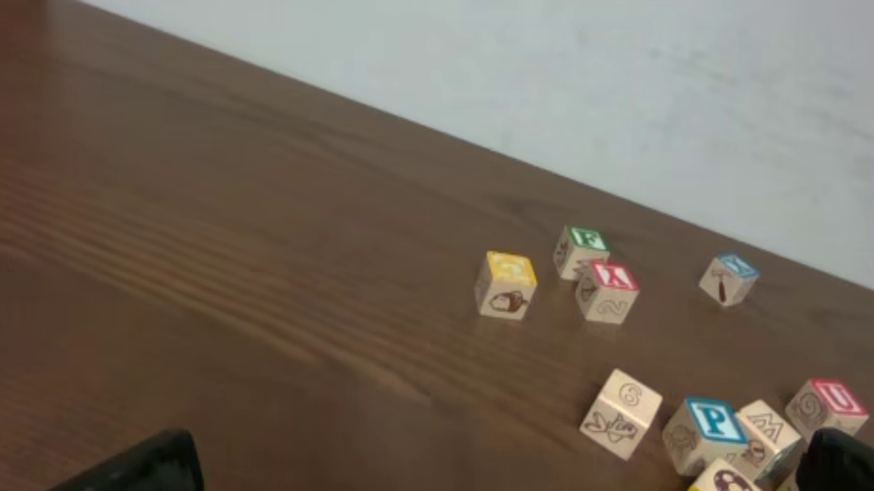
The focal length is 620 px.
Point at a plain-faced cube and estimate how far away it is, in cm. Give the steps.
Position in the image: (627, 403)
Edge pixels: (602, 444), (640, 383)
Span in pixels = sqrt((640 - 602)^2 + (444 - 383)^2) = 72 px
True span: about 3.8 cm
Depth = focal length * true span / span in pixels = 620 * 3.8 / 72 = 32.7 cm
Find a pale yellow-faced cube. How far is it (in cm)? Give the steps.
Position in the image: (504, 286)
Edge pixels: (498, 316), (513, 256)
Span in pixels = sqrt((513 - 498)^2 + (316 - 256)^2) = 62 px
True span: about 4.0 cm
Depth = focal length * true span / span in pixels = 620 * 4.0 / 62 = 40.0 cm
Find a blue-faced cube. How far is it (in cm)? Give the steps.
Position in the image: (703, 435)
Edge pixels: (667, 449), (732, 415)
Span in pixels = sqrt((732 - 667)^2 + (449 - 415)^2) = 73 px
True span: about 4.0 cm
Depth = focal length * true span / span in pixels = 620 * 4.0 / 73 = 34.0 cm
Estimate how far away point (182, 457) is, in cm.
9.0
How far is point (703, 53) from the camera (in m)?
0.540
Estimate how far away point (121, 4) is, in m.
0.606
